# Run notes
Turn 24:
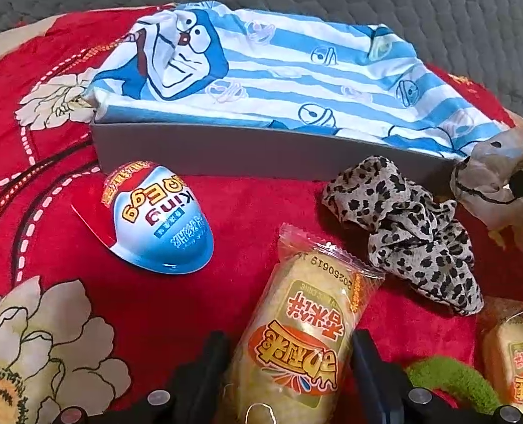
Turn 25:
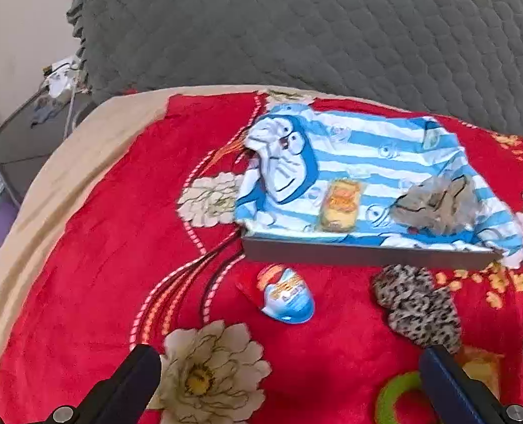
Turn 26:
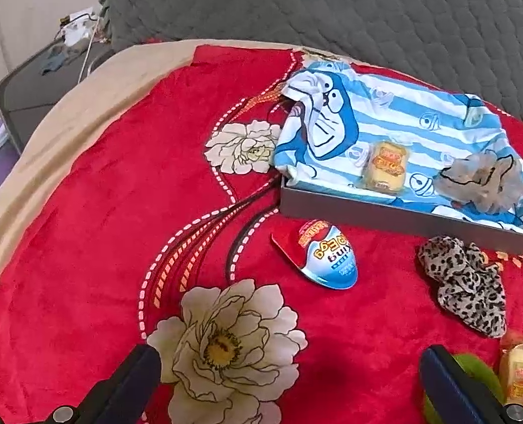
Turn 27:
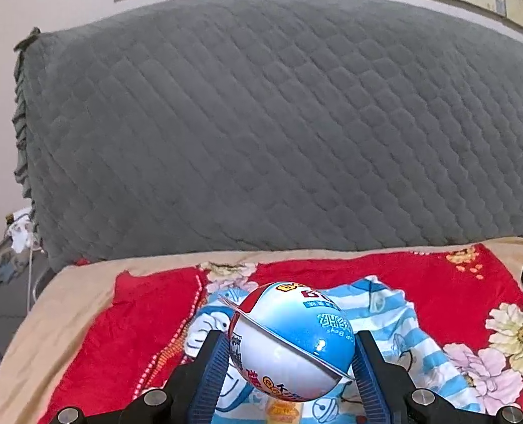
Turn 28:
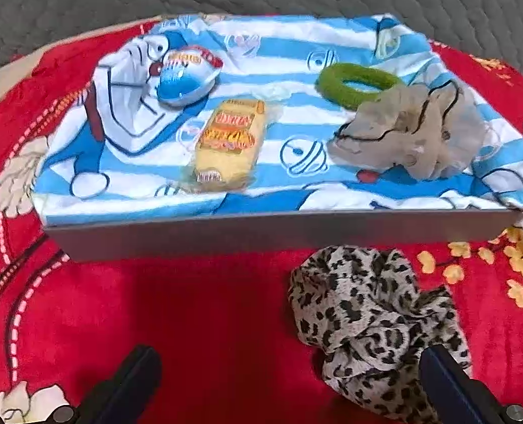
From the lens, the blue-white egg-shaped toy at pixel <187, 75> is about 9.1 inches away.
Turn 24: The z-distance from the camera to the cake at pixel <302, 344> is 3.7 inches.
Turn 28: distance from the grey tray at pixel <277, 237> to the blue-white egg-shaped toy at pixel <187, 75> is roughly 6.3 inches
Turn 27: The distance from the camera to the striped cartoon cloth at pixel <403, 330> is 14.6 inches.
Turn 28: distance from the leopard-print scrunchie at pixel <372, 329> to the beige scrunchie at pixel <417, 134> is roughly 5.0 inches
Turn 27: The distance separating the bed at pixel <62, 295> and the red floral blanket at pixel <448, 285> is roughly 30.6 inches.
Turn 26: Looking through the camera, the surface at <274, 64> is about 19.0 inches away.
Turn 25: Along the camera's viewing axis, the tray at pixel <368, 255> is 12.3 inches out.
